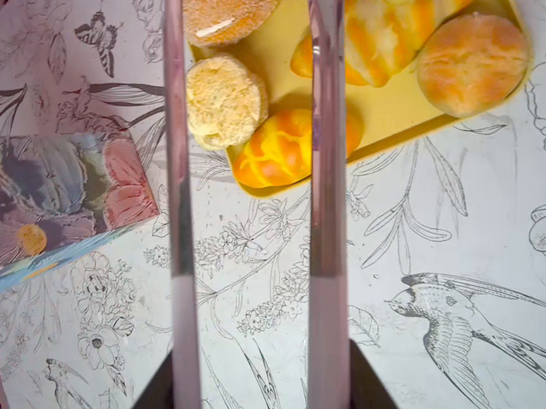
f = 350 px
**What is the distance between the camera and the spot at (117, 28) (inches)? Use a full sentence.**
The estimated depth of the spot at (117, 28) from the camera is 16.8 in.

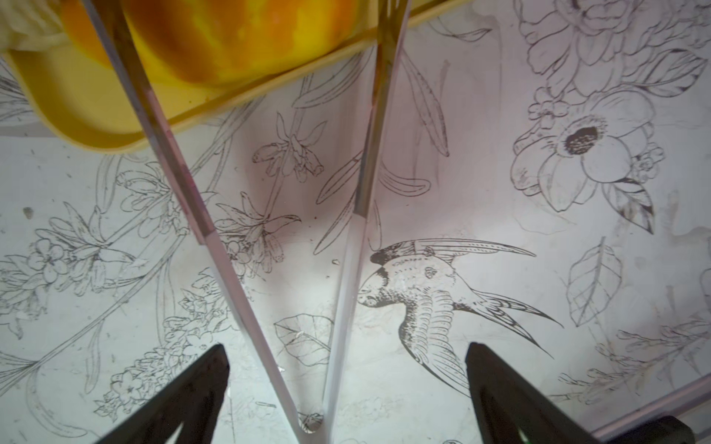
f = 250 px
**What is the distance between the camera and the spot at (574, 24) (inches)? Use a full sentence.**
The estimated depth of the spot at (574, 24) from the camera is 5.9 in.

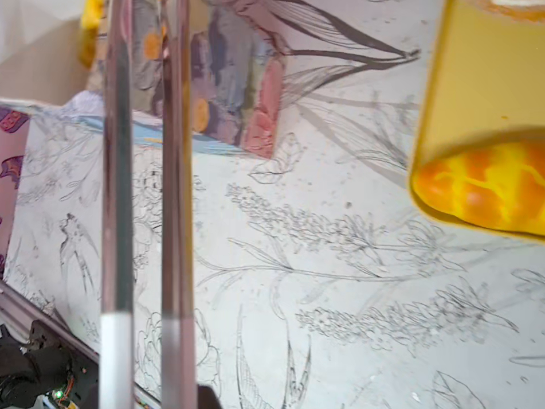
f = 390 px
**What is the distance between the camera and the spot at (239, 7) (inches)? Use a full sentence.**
The estimated depth of the spot at (239, 7) from the camera is 19.3 in.

